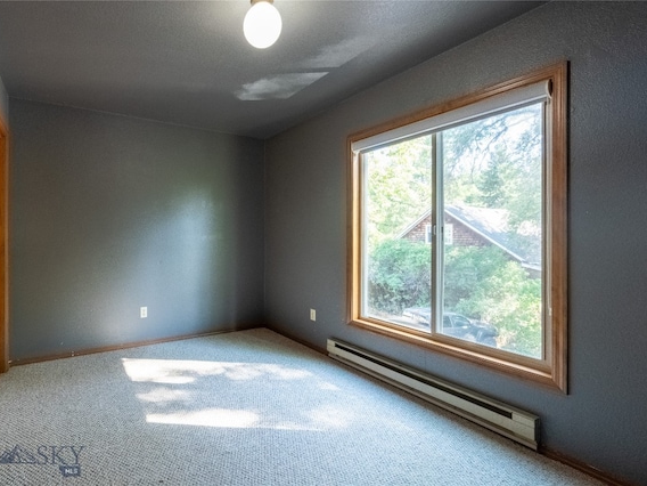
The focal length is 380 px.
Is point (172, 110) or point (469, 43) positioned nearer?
point (469, 43)

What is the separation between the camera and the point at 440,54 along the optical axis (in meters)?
2.56

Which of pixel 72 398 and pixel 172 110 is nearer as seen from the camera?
pixel 72 398

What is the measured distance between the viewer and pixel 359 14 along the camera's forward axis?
207cm

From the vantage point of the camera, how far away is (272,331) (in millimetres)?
4501

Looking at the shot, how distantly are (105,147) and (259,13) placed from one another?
263 cm

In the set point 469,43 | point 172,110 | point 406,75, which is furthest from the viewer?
point 172,110

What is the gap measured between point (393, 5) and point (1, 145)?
320 centimetres

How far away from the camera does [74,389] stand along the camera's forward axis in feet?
8.89

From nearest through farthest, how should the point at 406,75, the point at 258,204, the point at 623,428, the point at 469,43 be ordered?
the point at 623,428 < the point at 469,43 < the point at 406,75 < the point at 258,204

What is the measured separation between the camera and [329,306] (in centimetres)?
366

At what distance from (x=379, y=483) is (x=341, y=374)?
1.38 metres

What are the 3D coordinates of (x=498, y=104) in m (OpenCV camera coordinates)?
(1.01, -0.80, 2.23)

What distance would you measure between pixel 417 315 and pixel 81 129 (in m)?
3.47

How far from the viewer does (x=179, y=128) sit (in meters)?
4.07

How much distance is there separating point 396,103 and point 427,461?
93.6 inches

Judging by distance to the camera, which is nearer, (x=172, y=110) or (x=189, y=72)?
(x=189, y=72)

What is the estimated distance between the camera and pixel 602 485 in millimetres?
1807

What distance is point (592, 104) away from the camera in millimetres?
1879

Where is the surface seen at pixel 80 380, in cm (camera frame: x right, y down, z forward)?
(-189, 107, 288)

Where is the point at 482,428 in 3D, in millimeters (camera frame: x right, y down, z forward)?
(945, 1104, 2289)

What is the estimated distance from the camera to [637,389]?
1.75 m

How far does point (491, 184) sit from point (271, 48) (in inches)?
64.4
